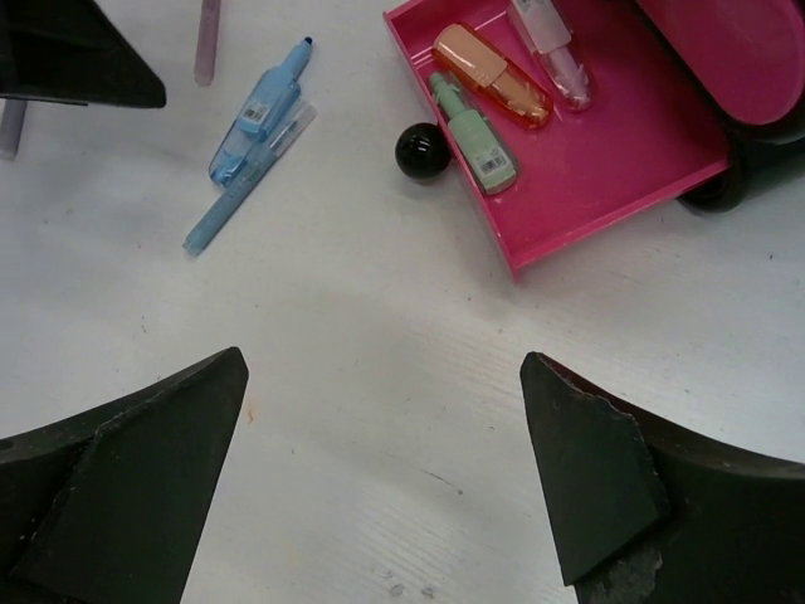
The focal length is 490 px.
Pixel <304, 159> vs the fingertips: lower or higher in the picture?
Higher.
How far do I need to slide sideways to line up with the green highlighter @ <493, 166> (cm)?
5.3 cm to the right.
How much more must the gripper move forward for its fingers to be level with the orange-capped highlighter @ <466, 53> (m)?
0.210 m.
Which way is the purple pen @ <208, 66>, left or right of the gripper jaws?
Left.
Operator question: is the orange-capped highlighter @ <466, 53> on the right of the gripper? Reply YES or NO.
YES.
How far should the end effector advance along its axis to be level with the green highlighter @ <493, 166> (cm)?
14.1 cm.
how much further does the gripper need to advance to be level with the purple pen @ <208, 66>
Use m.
0.263 m.
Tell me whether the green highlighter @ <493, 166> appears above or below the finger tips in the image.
Above.
